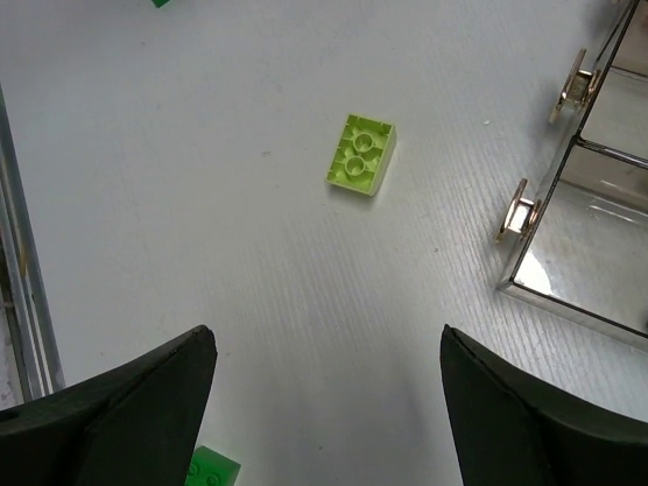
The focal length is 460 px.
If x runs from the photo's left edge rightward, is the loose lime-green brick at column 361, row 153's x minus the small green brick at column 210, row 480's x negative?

No

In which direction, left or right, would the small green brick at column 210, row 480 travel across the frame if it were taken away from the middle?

Left

